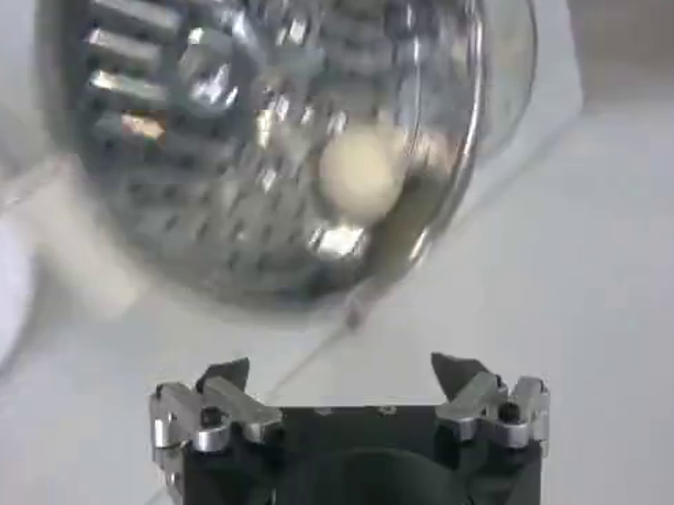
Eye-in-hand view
[request] How far away from the viewer does the spot at pixel column 257, row 290 sit?
A. 20 inches B. 12 inches
[reply] B. 12 inches
[request] Which of these is closer to the viewer: the spot at pixel column 72, row 417 or the spot at pixel column 361, row 369?
A. the spot at pixel column 72, row 417 B. the spot at pixel column 361, row 369
[reply] A. the spot at pixel column 72, row 417
[request] How far does the camera sit from the spot at pixel column 109, row 162?
A. 20 inches B. 11 inches C. 3 inches D. 6 inches
[reply] B. 11 inches
[request] Between the spot at pixel column 191, row 147 and the spot at pixel column 72, row 417, how far is it?
A. 17 inches B. 12 inches
[reply] B. 12 inches
